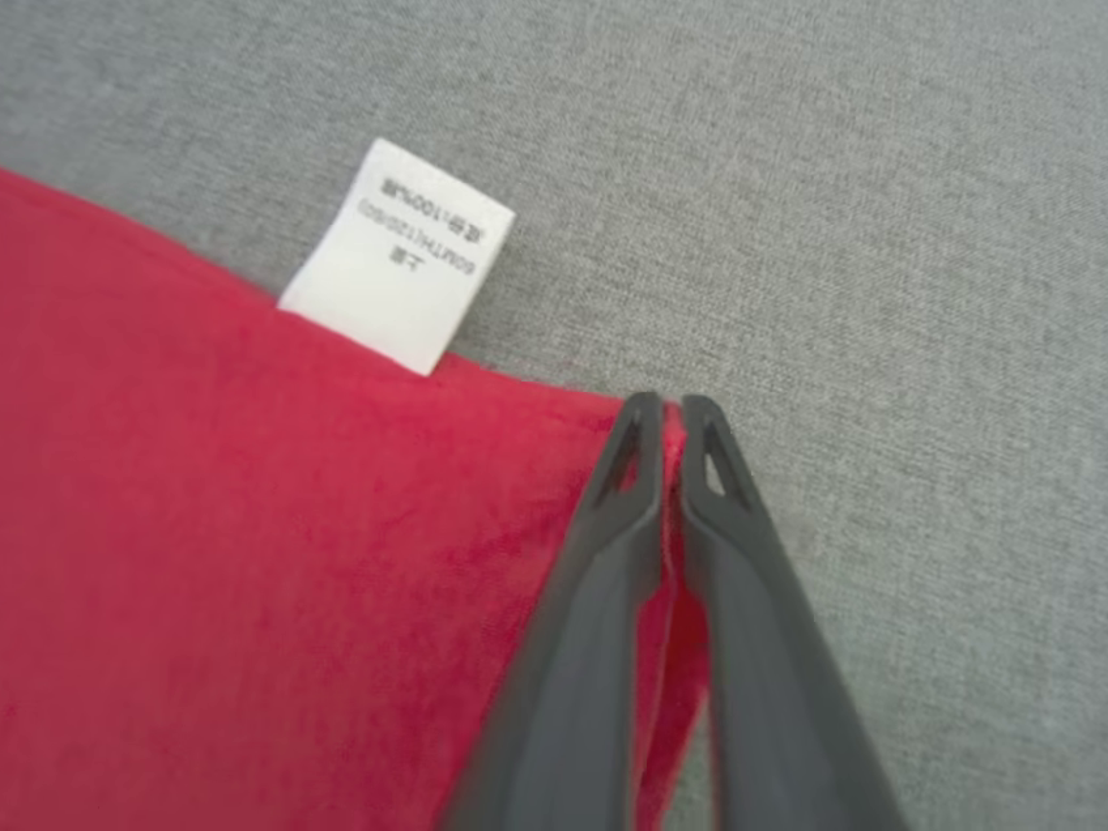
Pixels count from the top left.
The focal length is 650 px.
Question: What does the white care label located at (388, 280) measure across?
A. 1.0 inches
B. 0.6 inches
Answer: A

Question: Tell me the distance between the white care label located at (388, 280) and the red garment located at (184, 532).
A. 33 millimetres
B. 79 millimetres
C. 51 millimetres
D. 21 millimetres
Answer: C

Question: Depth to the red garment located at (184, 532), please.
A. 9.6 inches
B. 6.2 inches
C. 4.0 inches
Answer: C

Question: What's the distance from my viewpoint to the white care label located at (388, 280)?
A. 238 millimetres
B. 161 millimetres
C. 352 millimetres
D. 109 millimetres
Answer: D

